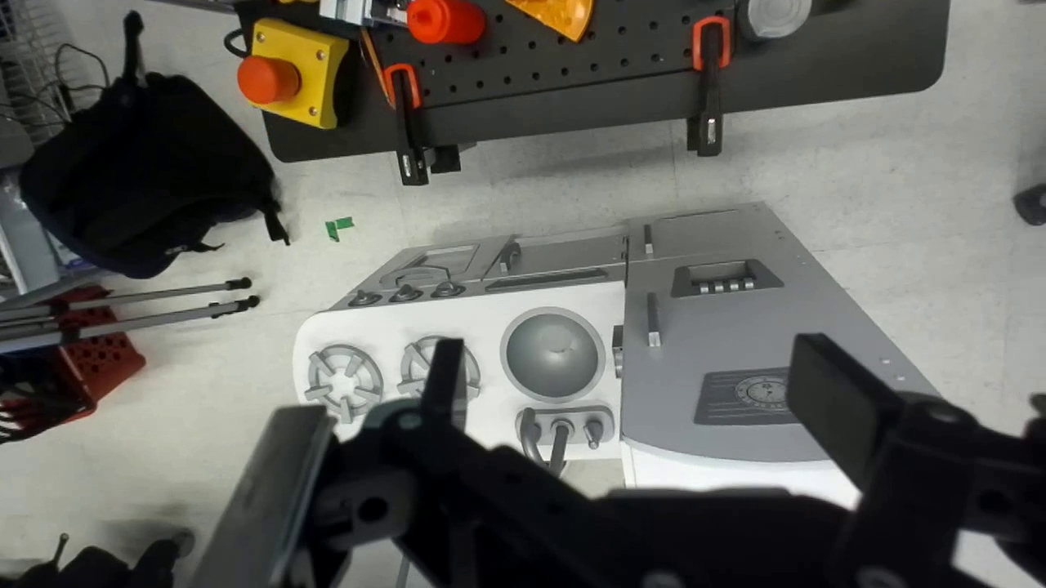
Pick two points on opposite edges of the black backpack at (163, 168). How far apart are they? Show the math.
Physical size: about 43.4 cm
Edge pixels: (72, 251), (225, 113)
Apparent size = sqrt((225 - 72)^2 + (251 - 113)^2) = 206 px
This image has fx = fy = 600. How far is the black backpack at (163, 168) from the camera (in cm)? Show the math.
Depth = focal length * physical size / apparent size = 600 * 43.4 / 206 = 126.4 cm
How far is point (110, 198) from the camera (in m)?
1.159
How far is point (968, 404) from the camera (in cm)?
130.9
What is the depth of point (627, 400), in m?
0.564
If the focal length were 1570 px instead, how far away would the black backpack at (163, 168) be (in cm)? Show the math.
Depth = focal length * physical size / apparent size = 1570 * 43.4 / 206 = 330.8 cm
